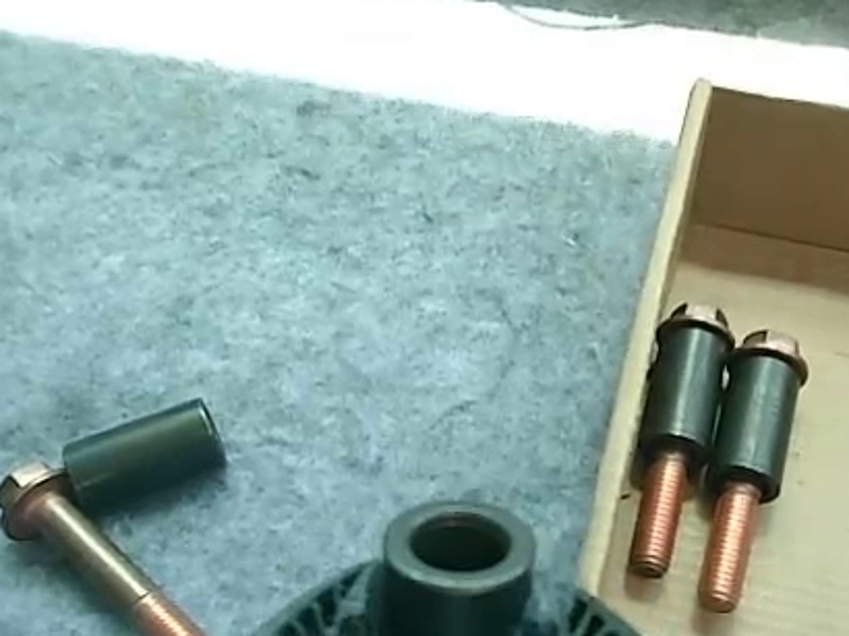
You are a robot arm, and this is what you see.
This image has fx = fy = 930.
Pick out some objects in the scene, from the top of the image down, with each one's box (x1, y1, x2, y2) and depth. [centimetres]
- copper bolt: [630, 450, 687, 578], 22.5 cm
- copper bolt: [698, 483, 762, 613], 22.2 cm

